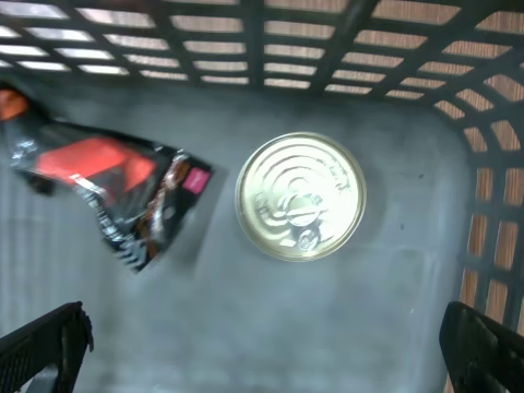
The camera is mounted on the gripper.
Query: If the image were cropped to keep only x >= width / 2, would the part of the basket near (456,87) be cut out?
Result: No
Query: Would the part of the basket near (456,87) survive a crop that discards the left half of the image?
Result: Yes
